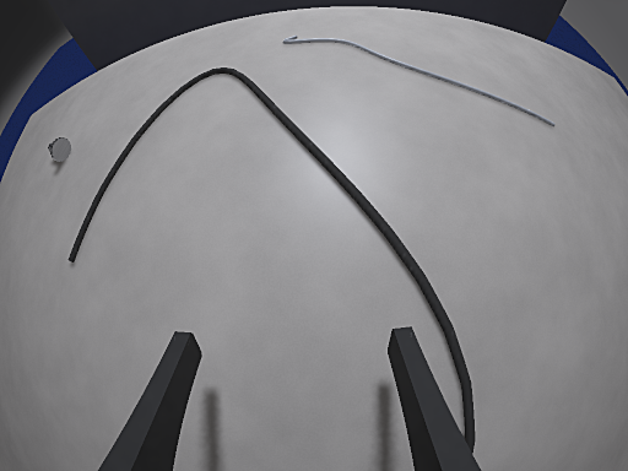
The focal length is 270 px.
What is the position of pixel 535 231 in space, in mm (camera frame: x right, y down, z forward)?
(139, -3, 127)

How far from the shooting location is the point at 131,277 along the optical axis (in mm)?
133

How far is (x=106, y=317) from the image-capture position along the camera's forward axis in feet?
0.411

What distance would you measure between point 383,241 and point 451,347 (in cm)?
6.4

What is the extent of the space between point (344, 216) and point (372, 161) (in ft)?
0.128

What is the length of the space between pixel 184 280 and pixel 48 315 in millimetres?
142

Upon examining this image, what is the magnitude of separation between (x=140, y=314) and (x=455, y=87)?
270 mm

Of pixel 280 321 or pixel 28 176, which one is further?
pixel 28 176

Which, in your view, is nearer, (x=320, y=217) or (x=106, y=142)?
(x=320, y=217)

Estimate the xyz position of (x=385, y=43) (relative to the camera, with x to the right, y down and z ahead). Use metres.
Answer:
(0.064, -0.171, 0.189)

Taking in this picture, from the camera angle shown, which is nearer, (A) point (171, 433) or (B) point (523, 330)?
(A) point (171, 433)

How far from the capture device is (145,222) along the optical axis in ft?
0.471

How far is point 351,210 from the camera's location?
0.138 meters

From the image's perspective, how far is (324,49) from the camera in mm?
187

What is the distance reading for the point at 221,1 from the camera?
0.338 m

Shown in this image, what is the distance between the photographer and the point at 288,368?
0.114m

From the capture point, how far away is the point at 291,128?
15.2cm
